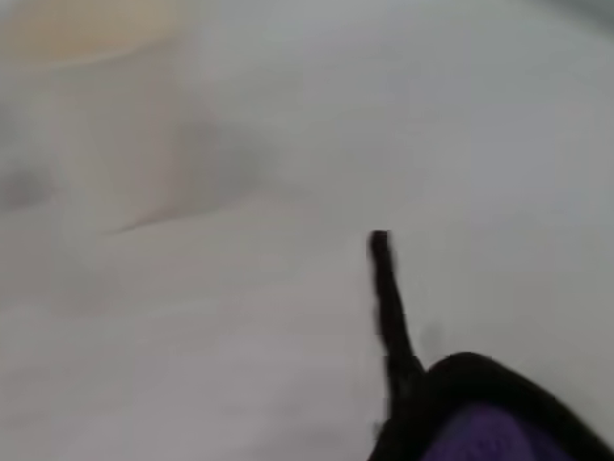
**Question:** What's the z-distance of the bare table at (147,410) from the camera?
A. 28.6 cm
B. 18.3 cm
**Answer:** A

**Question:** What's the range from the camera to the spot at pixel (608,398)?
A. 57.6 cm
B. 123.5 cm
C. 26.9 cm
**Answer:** C

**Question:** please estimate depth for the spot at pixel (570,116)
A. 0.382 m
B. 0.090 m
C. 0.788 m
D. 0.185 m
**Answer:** A

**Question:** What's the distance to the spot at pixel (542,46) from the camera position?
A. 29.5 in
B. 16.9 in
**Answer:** B

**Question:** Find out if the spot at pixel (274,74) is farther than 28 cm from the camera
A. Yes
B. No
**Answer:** A

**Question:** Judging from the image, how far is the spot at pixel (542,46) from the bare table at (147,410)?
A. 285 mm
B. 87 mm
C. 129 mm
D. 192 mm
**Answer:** A

